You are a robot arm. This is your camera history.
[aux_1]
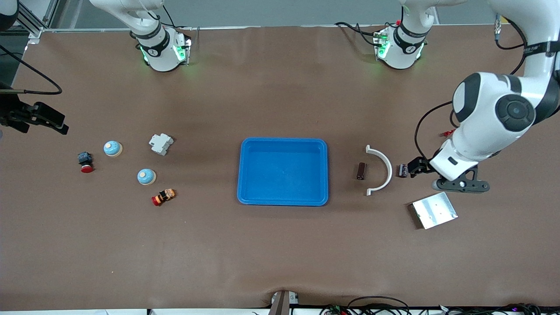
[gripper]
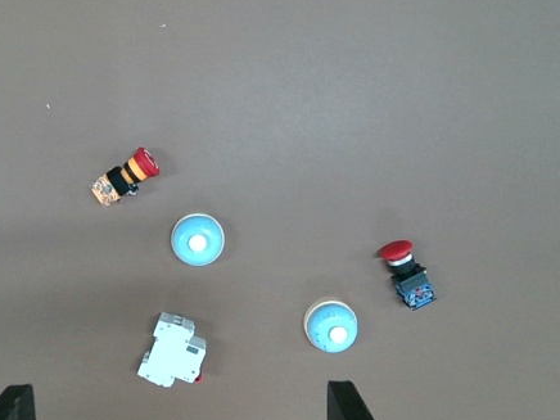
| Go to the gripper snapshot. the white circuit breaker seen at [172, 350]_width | 6.2 cm |
